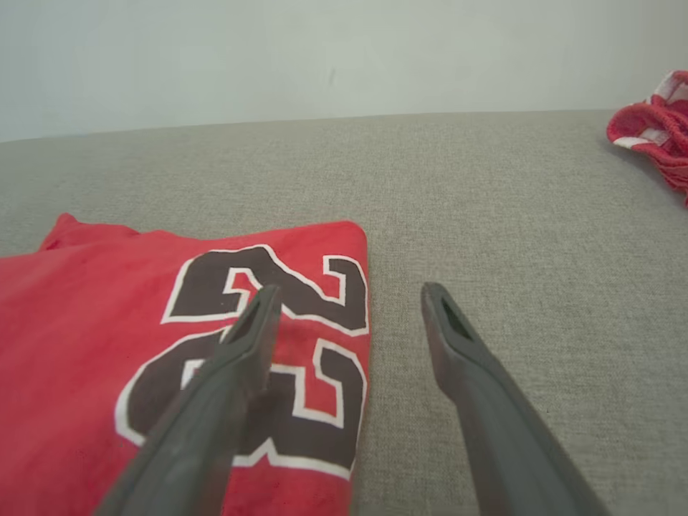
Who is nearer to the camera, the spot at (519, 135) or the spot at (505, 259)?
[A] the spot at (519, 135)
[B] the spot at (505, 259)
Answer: [B] the spot at (505, 259)
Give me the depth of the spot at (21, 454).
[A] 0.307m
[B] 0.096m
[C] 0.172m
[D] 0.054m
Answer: [B] 0.096m
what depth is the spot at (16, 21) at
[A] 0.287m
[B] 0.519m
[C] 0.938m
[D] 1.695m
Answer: [B] 0.519m
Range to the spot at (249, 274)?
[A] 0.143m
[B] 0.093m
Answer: [A] 0.143m
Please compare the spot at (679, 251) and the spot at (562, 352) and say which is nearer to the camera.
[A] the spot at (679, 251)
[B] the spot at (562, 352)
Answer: [B] the spot at (562, 352)
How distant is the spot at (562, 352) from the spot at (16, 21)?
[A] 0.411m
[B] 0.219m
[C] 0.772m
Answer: [C] 0.772m
